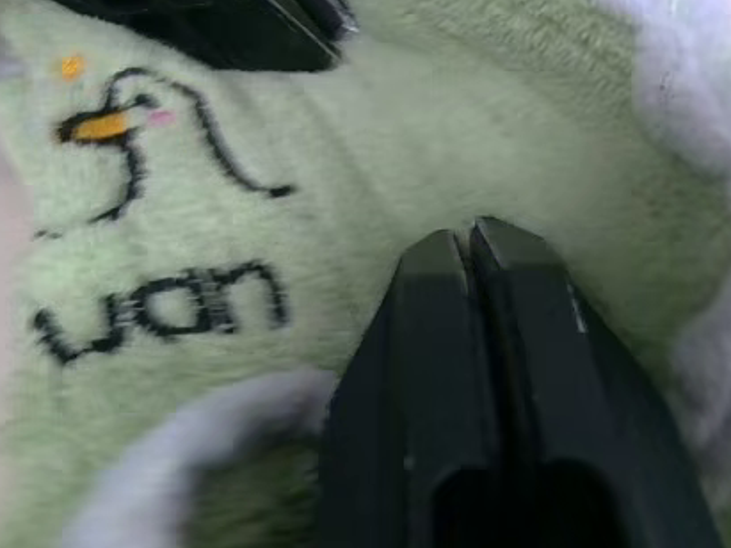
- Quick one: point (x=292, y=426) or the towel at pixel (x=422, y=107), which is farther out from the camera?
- the towel at pixel (x=422, y=107)
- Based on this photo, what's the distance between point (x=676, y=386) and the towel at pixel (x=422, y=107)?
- approximately 5.7 centimetres
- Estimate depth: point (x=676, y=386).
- approximately 7.0 centimetres
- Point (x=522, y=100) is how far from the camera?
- approximately 9.8 centimetres
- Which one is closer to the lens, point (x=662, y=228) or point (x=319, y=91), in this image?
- point (x=662, y=228)
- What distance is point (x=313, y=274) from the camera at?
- approximately 9.5 centimetres
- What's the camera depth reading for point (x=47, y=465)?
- approximately 8.2 centimetres
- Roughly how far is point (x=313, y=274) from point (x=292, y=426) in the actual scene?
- approximately 2.3 centimetres
